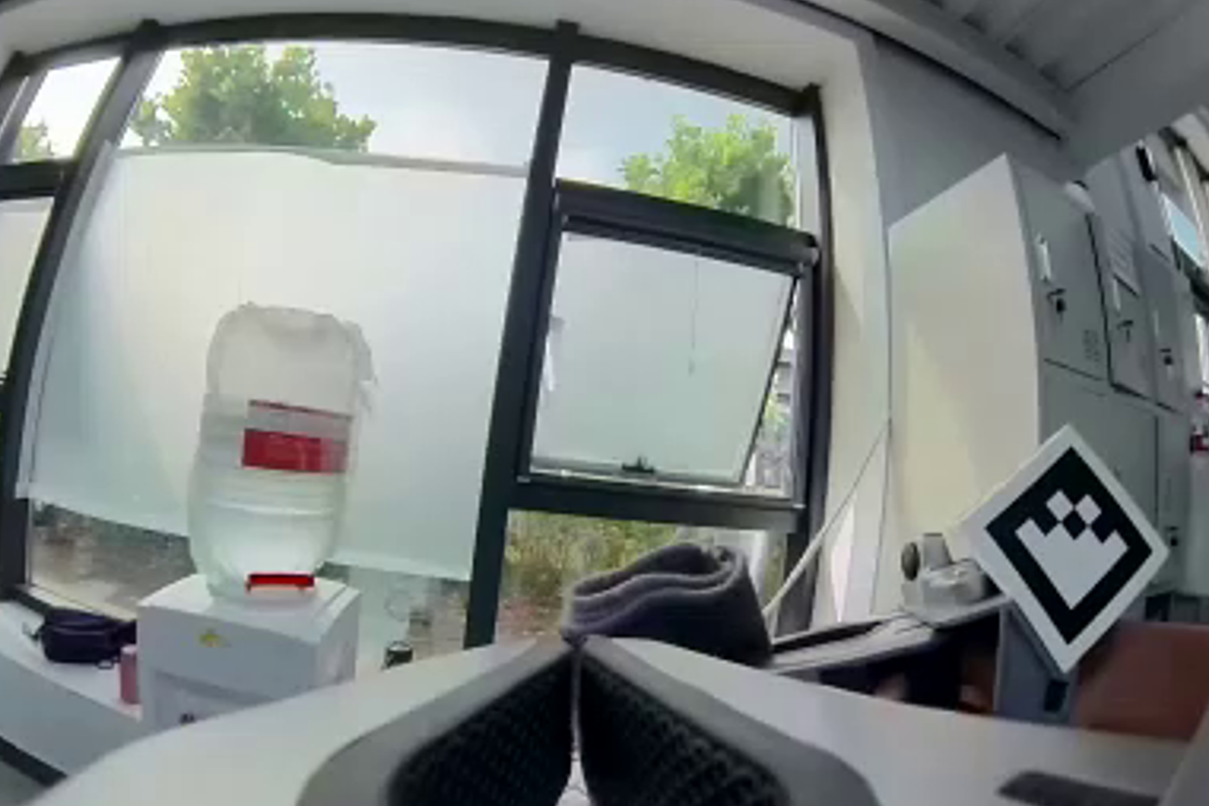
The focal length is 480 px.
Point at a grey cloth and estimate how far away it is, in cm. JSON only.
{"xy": [683, 594], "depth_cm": 18.1}
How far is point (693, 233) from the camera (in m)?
1.378
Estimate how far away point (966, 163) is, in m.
1.251
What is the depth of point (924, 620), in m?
0.157
